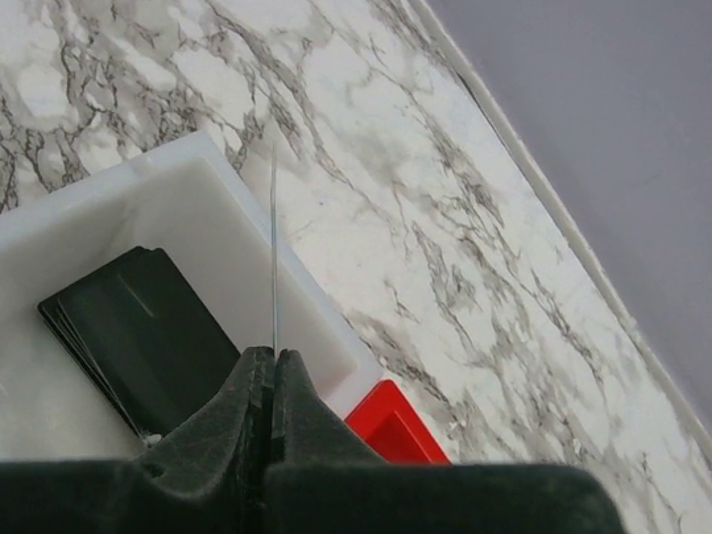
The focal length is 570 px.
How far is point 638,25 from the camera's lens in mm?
462

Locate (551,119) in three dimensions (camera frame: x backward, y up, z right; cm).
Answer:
(-52.8, 13.0, 17.0)

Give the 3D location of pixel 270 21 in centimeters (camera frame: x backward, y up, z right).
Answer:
(-39.5, 16.9, -5.9)

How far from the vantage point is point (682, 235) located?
498 millimetres

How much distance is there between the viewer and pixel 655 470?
1.499 ft

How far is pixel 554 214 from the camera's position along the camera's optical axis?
1.725 feet

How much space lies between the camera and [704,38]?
1.447ft

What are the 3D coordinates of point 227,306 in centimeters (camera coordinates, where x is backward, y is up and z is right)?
(-24.7, -1.7, -5.7)

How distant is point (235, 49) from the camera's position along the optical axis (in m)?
0.363

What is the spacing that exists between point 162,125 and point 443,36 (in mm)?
322

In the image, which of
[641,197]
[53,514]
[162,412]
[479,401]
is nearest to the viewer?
[53,514]

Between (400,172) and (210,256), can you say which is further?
(400,172)

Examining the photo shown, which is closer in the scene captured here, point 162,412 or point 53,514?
point 53,514

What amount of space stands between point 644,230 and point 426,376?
28.0cm

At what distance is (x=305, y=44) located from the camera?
1.338ft

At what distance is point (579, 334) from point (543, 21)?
0.260 m

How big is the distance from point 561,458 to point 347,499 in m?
0.404

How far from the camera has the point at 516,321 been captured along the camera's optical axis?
16.71 inches

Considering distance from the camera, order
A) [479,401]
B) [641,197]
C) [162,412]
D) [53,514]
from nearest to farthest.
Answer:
[53,514], [162,412], [479,401], [641,197]

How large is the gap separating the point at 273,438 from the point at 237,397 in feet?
0.068

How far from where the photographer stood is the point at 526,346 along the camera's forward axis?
16.59 inches

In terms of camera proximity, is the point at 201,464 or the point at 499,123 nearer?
the point at 201,464

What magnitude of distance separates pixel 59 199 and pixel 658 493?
46.2cm
